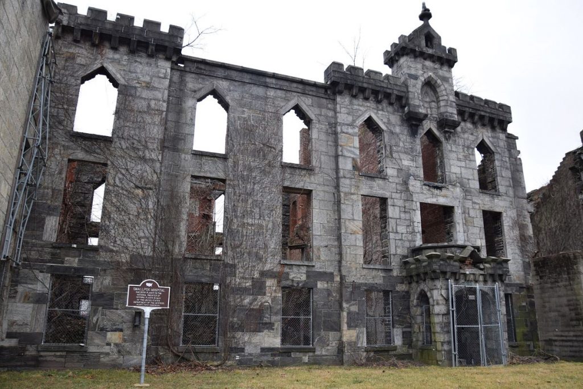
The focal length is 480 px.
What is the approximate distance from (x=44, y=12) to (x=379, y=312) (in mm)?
16578

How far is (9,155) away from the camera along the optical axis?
1184 centimetres

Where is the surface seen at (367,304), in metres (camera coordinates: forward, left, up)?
(21.98, -3.45, -4.99)

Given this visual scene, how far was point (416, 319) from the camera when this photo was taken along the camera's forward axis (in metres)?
16.8

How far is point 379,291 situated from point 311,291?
2.60 m

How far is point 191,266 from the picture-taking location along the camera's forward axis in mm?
14969

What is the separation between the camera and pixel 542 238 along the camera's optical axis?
28000 mm

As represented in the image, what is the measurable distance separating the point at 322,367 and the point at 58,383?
740cm

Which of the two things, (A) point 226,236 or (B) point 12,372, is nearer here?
(B) point 12,372

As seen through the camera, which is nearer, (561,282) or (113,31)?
(113,31)

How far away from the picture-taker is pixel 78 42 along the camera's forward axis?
51.3ft

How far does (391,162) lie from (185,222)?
26.9 ft

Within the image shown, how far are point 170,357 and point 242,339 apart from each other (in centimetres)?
218

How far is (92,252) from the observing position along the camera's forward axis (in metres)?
14.0

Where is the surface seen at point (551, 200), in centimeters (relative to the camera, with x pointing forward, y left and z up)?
(2769, -1488, -33)

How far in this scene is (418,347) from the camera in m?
16.4

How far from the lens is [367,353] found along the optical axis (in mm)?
16094

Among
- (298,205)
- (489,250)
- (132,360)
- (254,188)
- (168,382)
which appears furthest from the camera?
(298,205)

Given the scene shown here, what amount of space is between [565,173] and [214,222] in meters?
20.7

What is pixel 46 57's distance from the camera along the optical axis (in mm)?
13977

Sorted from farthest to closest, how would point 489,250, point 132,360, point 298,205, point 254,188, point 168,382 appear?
point 298,205, point 489,250, point 254,188, point 132,360, point 168,382

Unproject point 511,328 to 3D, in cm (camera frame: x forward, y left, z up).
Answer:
(1855, -844, -513)
